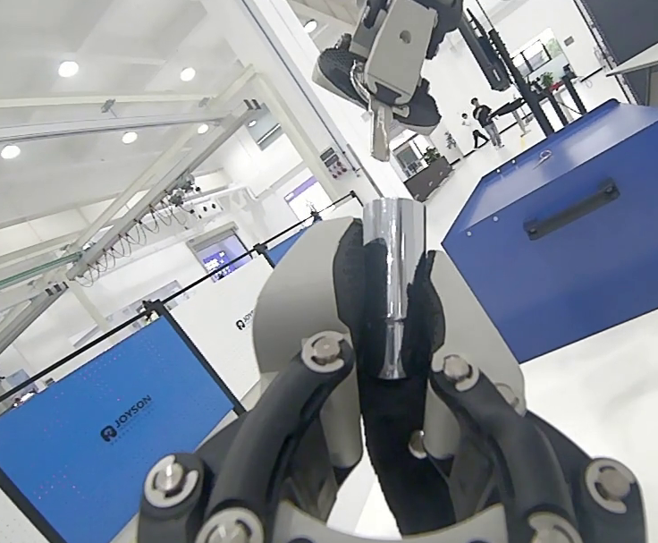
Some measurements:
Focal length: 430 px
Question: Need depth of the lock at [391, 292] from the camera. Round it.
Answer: Roughly 12 centimeters from the viewpoint.

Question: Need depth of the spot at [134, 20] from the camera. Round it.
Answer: Roughly 525 centimeters from the viewpoint.

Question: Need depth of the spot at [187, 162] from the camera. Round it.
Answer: Roughly 636 centimeters from the viewpoint.

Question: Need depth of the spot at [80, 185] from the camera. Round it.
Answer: Roughly 612 centimeters from the viewpoint.

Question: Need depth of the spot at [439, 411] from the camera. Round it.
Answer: Roughly 9 centimeters from the viewpoint.

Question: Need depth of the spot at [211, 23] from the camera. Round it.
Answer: Roughly 575 centimeters from the viewpoint.

